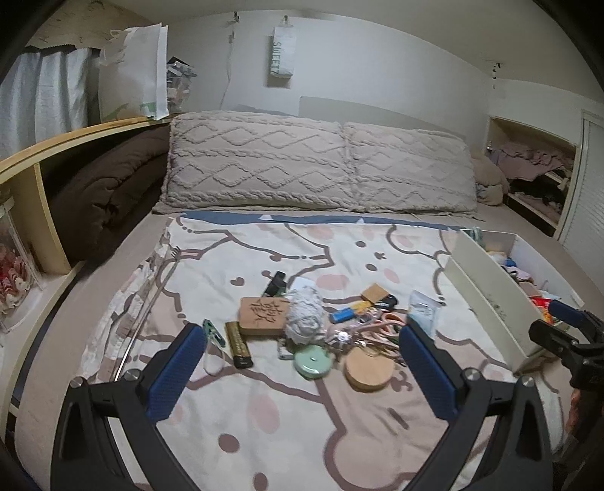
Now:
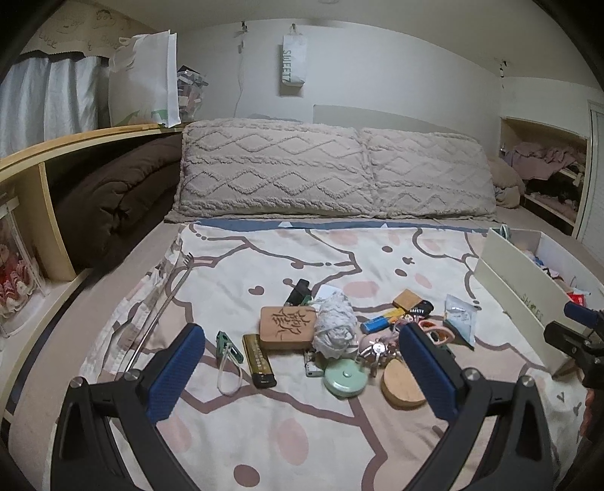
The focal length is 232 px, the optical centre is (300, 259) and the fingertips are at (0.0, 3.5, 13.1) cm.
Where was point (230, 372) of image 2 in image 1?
[214, 354]
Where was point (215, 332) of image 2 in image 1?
[201, 320]
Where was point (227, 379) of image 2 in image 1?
[212, 361]
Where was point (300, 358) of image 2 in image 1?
[274, 343]
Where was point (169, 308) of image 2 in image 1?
[160, 298]
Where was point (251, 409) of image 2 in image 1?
[232, 387]
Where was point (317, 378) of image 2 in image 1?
[288, 361]
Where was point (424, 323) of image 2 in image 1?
[388, 315]
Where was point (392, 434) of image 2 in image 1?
[352, 412]
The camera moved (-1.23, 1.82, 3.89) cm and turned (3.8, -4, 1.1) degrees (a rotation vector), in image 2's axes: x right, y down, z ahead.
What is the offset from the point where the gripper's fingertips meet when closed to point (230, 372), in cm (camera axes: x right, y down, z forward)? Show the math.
Match in image 1: (214, 354)
Lens distortion: too large to triangulate
Estimated depth ≈ 22.5 cm
Right of the camera ≈ -7.6 cm
Down from the camera ≈ 12.4 cm
Offset = (right, down, depth) - fingertips = (-7.6, 12.4, 22.5) - (0.0, 3.5, 13.1) = (-7.6, 8.9, 9.4) cm
If I closed now, would that point be between the fingertips? no
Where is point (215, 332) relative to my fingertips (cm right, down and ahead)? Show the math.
Match in image 1: (201, 320)
Lens distortion: small
With the camera's turn undone = (201, 320) rotated by (-3.8, 4, -1.1) degrees = (219, 337)
Disparity in y = 337 - 332 = 5 px, too small to triangulate
Estimated depth ≈ 27.4 cm
Right of the camera ≈ -10.8 cm
Down from the camera ≈ 9.5 cm
Offset = (right, down, depth) - fingertips = (-10.8, 9.5, 27.4) - (0.0, 3.5, 13.1) = (-10.8, 6.0, 14.3) cm
If I closed now, would that point be between the fingertips? no
